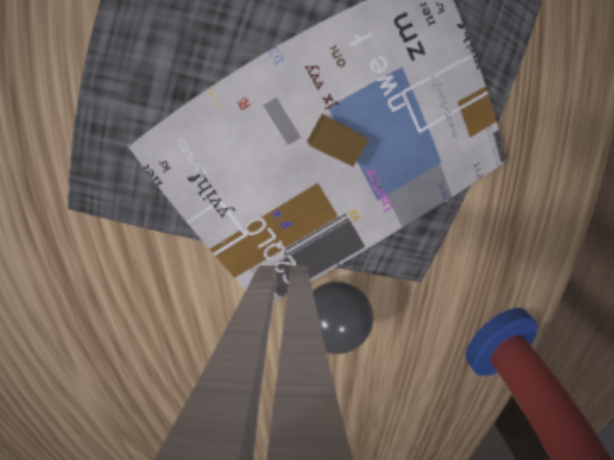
What distance is the book at 357,80 from the camera at? Answer: about 7.4 inches
ok so the ball at 342,317 and the block at 337,141, which one is further away from the camera in this shot Answer: the ball
Need to know the nearer one: the spot at 318,7 or the spot at 503,114. Answer: the spot at 318,7
How far away does the spot at 87,318 sit from the point where this was shot? Answer: about 9.7 inches
What distance is the spot at 577,203 from the camera at? Answer: about 11.1 inches
How far is the spot at 520,367 from me, looking through this camera? Answer: about 11.4 inches
